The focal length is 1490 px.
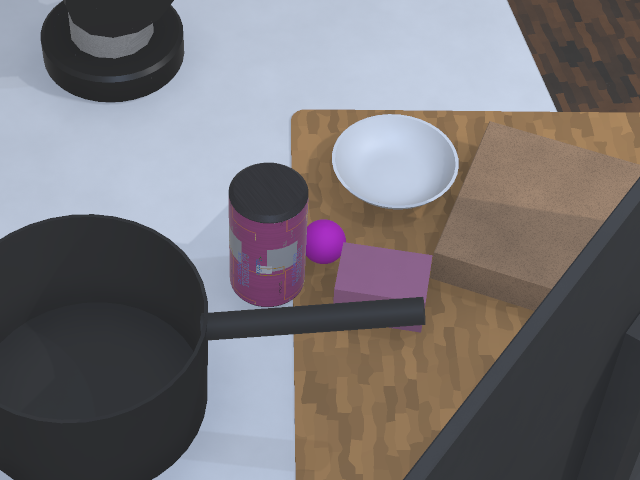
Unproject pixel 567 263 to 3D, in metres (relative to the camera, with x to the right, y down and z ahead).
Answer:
(0.215, 0.020, 1.292)

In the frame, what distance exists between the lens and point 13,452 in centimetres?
114.0

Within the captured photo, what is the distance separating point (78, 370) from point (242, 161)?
0.908 feet

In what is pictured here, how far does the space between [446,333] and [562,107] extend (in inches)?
62.38

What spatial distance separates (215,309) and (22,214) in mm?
208

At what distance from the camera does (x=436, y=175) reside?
54.80 inches

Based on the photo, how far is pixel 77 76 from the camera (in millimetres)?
1427

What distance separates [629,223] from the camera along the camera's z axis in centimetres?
78.4

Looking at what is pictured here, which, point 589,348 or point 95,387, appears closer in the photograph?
point 589,348

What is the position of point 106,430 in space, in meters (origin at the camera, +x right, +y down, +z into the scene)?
(-0.158, 0.141, 1.099)

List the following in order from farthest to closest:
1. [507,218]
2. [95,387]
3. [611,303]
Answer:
1. [507,218]
2. [95,387]
3. [611,303]

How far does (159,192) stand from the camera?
137.9 centimetres

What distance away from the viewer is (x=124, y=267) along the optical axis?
1.25 metres

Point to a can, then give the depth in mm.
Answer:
(267,233), 1215 mm

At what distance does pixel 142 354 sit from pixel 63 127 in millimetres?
282

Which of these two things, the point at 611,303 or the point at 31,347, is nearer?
the point at 611,303

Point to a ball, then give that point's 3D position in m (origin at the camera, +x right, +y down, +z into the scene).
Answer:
[324,241], at (0.004, 0.001, 1.301)

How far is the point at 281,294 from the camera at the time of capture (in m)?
1.28

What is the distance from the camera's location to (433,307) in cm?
130.4
